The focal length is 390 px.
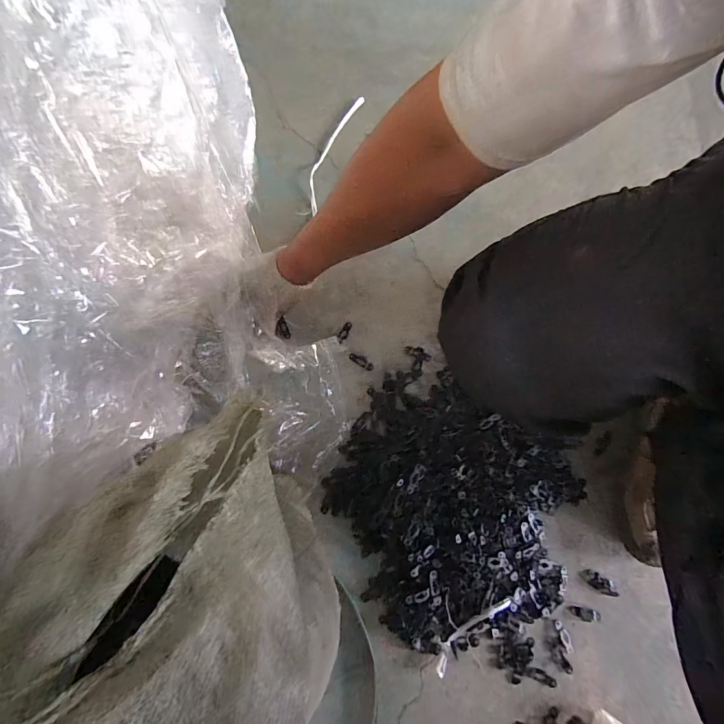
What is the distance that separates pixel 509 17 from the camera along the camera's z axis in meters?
0.229

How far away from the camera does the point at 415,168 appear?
1.118 feet

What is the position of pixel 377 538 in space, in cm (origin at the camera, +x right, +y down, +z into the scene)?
(2.2, 25.9, 57.3)

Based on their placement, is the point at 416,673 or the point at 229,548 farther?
the point at 416,673

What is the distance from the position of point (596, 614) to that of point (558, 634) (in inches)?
2.56

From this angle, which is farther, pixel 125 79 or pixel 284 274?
pixel 284 274

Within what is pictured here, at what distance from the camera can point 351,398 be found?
0.624 meters

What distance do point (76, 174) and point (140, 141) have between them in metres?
0.078

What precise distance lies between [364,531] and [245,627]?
0.305 meters

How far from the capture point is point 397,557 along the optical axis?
1.839 ft

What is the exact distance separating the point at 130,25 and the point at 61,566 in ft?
1.511

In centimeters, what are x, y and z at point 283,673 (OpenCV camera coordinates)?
(-6.0, 24.0, 30.1)

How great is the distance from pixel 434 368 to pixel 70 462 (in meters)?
0.484

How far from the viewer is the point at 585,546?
59.0 centimetres

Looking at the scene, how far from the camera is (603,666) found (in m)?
0.564

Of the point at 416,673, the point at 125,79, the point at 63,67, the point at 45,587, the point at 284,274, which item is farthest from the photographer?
the point at 416,673

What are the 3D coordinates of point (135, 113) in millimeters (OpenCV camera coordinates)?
(-217, -238, 372)

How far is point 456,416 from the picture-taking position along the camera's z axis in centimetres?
62.3

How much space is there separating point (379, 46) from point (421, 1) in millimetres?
156

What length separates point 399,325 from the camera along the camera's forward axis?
658 millimetres

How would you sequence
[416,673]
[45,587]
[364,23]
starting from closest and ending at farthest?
[45,587], [416,673], [364,23]

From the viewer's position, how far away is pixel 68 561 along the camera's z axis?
0.280m

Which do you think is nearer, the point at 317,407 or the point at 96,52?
the point at 96,52
